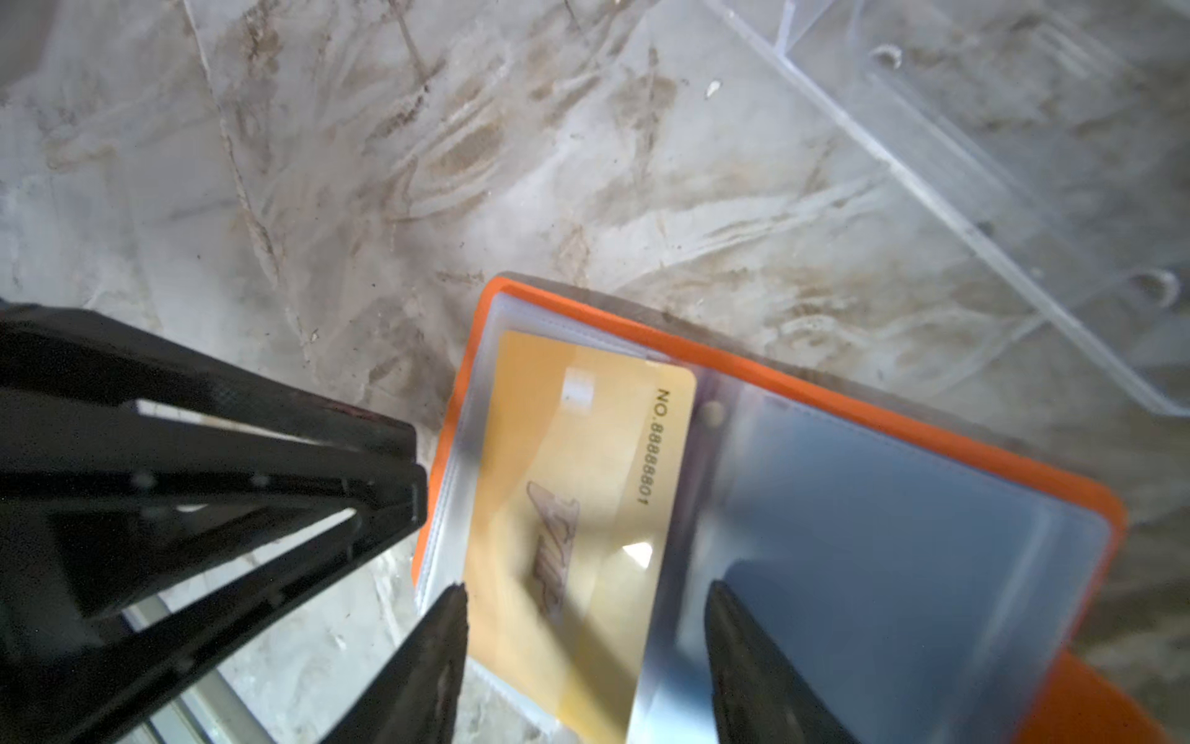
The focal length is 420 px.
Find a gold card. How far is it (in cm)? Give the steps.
Location: (589, 414)
Edge pixels: (532, 699), (600, 351)
Size in pixels = sqrt((600 - 532)**2 + (699 - 351)**2) = 355 px
Real size ~ 8.2 cm
Depth = focal length * real size / size in pixels = 420 * 8.2 / 355 = 9.7 cm
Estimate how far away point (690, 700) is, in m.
0.099
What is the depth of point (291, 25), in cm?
15.9
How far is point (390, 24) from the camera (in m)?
0.140
